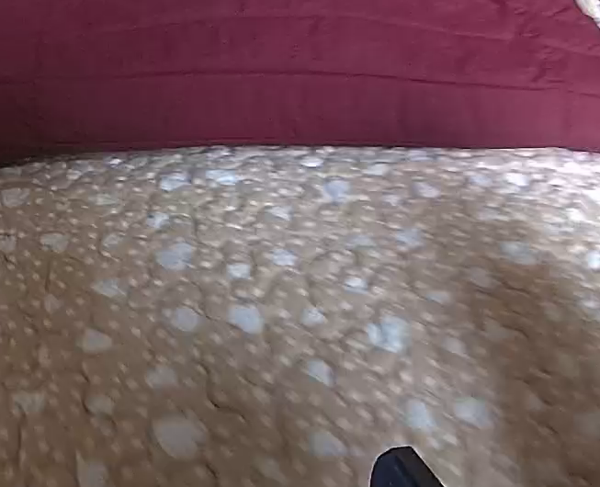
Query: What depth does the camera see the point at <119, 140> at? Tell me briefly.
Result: The depth of the point at <119, 140> is 298 mm.
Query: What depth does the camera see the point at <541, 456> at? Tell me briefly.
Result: The depth of the point at <541, 456> is 201 mm.
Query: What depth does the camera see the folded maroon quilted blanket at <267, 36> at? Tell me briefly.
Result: The depth of the folded maroon quilted blanket at <267, 36> is 297 mm.
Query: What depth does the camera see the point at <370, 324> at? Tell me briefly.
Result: The depth of the point at <370, 324> is 237 mm.
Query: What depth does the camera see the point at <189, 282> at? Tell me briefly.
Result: The depth of the point at <189, 282> is 250 mm.
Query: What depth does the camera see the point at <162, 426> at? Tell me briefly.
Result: The depth of the point at <162, 426> is 191 mm.
